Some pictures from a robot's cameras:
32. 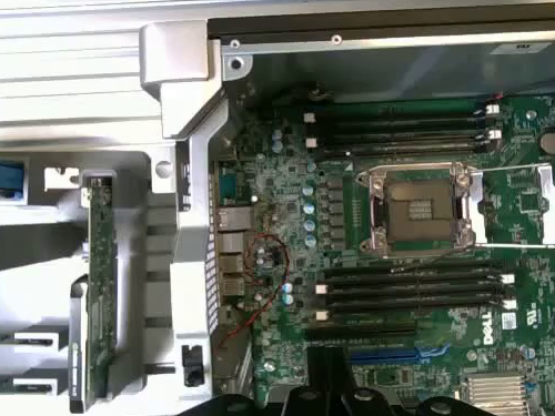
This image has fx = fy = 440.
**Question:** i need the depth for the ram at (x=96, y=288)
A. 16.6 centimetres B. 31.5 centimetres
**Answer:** B

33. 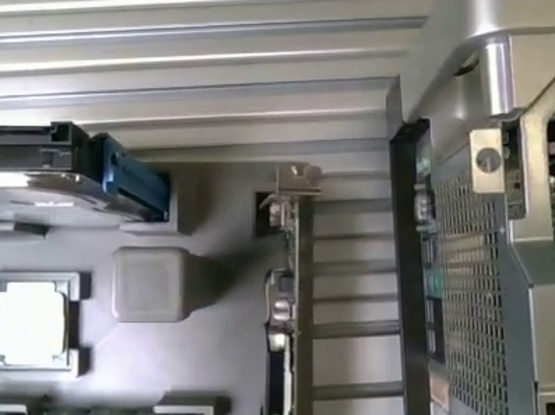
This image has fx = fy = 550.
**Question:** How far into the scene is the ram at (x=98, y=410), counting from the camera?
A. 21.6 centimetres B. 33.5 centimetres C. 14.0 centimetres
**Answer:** B

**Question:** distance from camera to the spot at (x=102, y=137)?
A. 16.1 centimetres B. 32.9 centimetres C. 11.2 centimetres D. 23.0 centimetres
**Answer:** D

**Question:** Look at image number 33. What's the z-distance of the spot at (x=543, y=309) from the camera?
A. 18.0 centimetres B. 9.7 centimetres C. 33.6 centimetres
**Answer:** A

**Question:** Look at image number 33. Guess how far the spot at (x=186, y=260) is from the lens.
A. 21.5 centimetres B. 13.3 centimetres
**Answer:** A

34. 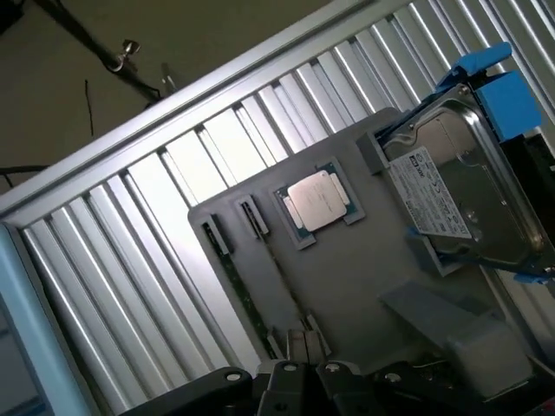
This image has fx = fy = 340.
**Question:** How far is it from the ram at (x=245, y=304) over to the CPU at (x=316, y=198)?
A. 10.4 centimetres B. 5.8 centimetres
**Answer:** A

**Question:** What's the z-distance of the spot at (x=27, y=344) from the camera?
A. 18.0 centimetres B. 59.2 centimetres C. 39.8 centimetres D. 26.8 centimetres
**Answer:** D

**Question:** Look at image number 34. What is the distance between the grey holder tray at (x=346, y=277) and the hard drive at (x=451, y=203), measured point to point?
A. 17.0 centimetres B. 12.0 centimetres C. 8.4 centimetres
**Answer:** B

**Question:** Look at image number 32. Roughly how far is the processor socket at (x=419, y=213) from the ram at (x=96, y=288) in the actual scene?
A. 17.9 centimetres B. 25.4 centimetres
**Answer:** B

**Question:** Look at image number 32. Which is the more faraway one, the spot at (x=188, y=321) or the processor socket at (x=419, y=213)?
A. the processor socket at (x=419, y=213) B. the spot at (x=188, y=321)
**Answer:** A

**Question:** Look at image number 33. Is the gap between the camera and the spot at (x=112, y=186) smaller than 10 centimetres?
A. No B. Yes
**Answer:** A

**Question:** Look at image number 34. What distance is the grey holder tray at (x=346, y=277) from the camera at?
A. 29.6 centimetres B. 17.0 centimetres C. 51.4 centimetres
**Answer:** A

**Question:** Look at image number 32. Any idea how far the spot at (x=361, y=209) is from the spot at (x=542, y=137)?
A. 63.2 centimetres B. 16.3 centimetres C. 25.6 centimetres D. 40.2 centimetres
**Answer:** B

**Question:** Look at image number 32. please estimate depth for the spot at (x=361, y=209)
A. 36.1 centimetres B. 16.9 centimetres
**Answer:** A

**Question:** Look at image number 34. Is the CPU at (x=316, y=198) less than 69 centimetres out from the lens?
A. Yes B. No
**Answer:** A

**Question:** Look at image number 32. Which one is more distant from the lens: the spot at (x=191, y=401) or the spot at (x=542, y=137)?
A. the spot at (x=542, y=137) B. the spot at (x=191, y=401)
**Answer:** A

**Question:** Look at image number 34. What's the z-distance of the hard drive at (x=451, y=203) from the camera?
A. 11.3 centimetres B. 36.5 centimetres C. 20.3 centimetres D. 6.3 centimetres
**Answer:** C

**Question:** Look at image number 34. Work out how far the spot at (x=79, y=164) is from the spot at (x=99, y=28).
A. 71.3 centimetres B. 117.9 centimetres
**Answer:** B

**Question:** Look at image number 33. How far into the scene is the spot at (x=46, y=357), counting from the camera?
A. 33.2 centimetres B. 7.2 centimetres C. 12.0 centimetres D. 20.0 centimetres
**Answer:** A

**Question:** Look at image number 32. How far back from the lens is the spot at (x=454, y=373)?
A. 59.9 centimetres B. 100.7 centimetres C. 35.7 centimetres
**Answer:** C

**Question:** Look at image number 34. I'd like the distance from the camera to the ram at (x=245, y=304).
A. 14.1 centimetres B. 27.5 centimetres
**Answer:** B

